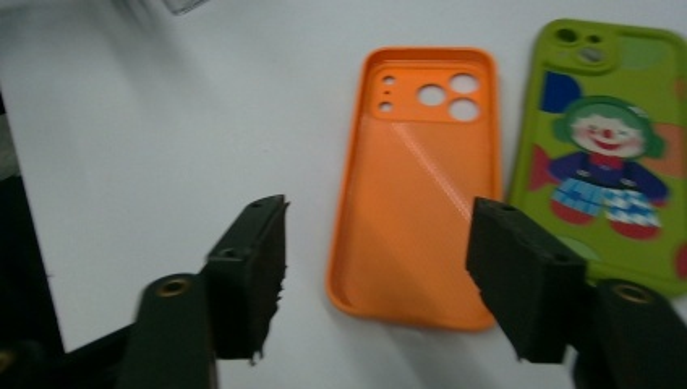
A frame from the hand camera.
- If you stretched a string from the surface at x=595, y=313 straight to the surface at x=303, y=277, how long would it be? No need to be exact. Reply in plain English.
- My estimate is 0.13 m.
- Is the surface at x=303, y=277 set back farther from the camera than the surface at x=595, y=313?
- yes
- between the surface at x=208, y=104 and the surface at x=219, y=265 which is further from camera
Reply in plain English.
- I think the surface at x=208, y=104.
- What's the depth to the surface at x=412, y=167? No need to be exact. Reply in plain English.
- Its depth is about 0.19 m.
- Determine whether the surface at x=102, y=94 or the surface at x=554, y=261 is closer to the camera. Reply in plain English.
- the surface at x=554, y=261
